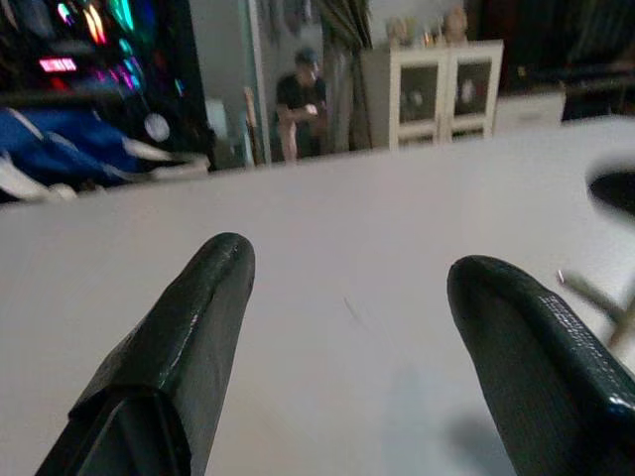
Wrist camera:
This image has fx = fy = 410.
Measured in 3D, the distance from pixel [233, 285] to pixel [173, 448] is 4 cm.
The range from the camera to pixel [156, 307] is 7 cm.
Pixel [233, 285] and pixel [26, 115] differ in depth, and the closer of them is pixel [233, 285].
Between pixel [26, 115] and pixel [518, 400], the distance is 86 cm.
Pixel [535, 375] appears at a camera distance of 7 cm.
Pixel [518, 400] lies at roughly 7 cm from the camera.
